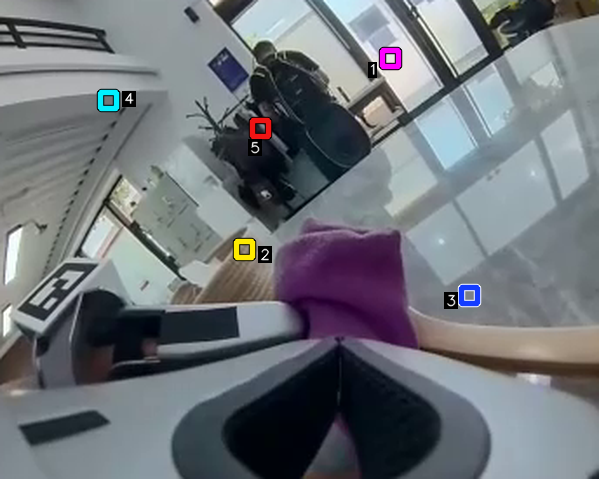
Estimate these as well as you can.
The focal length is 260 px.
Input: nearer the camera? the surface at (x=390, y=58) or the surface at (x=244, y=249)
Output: Looks like the surface at (x=244, y=249).
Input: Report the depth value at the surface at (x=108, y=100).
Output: I'd say 2.19 m.
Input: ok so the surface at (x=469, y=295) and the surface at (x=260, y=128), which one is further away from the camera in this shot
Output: My answer is the surface at (x=260, y=128).
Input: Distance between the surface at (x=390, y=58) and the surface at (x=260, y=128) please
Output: I'd say 1.89 m.
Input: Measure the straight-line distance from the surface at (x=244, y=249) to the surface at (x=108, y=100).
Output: About 2.96 m apart.
